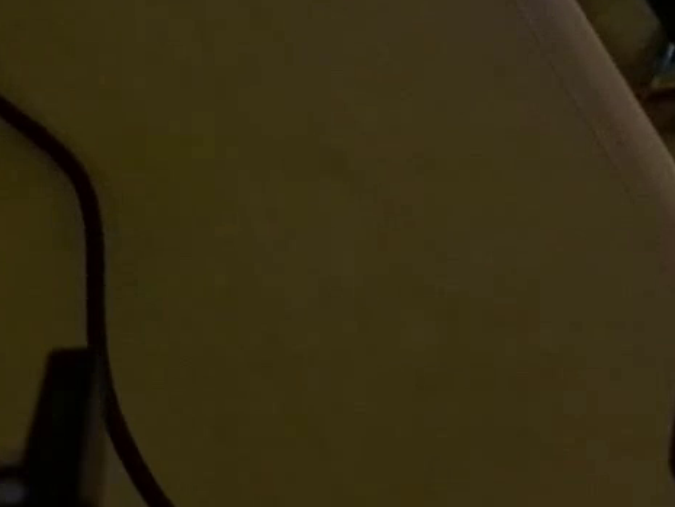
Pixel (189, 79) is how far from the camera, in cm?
46.2
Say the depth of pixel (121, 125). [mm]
461
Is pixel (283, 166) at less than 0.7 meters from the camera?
yes
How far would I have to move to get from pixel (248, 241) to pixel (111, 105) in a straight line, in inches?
3.4
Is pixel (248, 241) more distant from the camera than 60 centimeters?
no
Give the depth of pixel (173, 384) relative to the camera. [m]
0.451
